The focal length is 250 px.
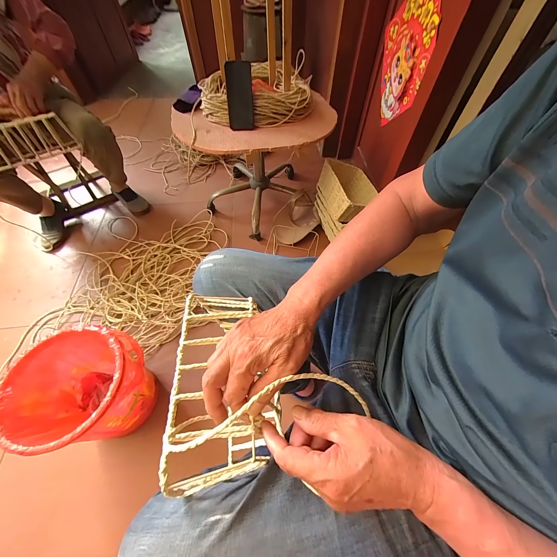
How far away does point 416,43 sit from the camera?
75.3cm

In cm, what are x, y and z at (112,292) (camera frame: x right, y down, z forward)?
(-58.8, 5.1, 88.1)

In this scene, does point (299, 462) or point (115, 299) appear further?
point (115, 299)

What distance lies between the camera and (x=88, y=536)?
58.2cm

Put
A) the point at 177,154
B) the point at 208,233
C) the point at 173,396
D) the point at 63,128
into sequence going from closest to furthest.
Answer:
the point at 173,396
the point at 63,128
the point at 208,233
the point at 177,154

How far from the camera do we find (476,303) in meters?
0.258

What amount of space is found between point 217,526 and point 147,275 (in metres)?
0.856

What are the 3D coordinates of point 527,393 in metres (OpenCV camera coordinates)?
(0.197, 0.090, 0.196)

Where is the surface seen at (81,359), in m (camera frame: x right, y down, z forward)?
(-0.516, 0.212, 0.650)

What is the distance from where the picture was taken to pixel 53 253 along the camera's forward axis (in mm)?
1007

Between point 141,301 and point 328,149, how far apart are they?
1.173m

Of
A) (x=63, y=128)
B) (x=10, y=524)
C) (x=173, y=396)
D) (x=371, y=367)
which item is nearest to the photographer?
(x=173, y=396)

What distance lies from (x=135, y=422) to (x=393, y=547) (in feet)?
2.081

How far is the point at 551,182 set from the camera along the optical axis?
0.651ft

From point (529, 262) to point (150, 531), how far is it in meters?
0.434

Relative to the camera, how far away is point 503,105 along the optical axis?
23.8cm

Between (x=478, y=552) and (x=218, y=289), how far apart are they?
38.4 centimetres

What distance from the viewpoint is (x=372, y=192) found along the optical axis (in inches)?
36.26

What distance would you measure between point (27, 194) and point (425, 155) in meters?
1.315

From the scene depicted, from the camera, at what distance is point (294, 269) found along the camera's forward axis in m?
0.419

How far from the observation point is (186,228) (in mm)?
1085

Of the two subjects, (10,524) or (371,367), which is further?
(10,524)
